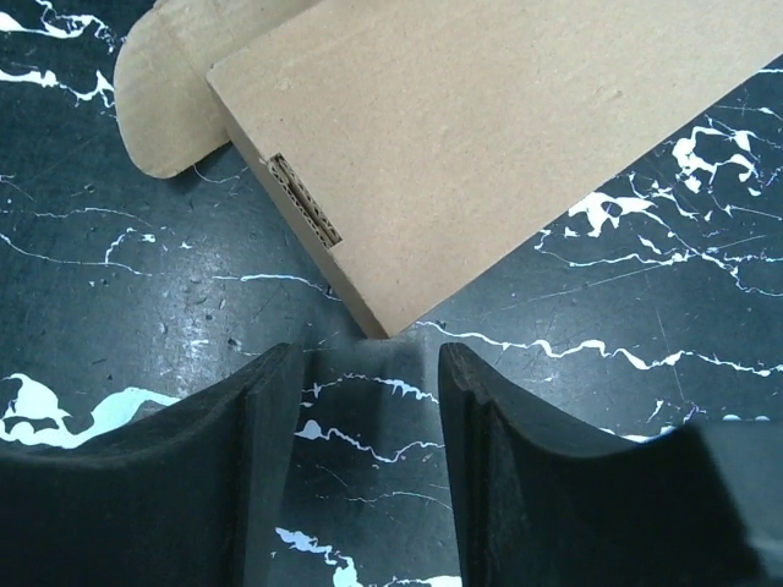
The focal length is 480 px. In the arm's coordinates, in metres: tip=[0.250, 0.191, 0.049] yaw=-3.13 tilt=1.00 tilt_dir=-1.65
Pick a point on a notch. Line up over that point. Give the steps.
Notch: pixel (306, 202)
Spot straight below the gripper: (355, 352)
Gap right in the image ≈ -0.019 m
Gap up in the image ≈ 0.041 m
Image right, in the arm's axes = (cos(yaw), sin(yaw)) = (cos(-3.13), sin(-3.13)) = (-1.000, -0.012)
Image up, in the arm's axes = (-sin(yaw), cos(yaw)) = (0.012, -1.000)
Move = gap right × image right + gap up × image up = -0.019 × (-1.000, -0.012) + 0.041 × (0.012, -1.000) = (0.019, -0.041) m
Target = tip + move = (0.250, 0.191) + (0.019, -0.041) = (0.269, 0.150) m
Length of the move = √(0.019² + (-0.041)²) = 0.045 m
Lined up before moving (within 0.02 m)? 0.045 ≥ 0.02, so no
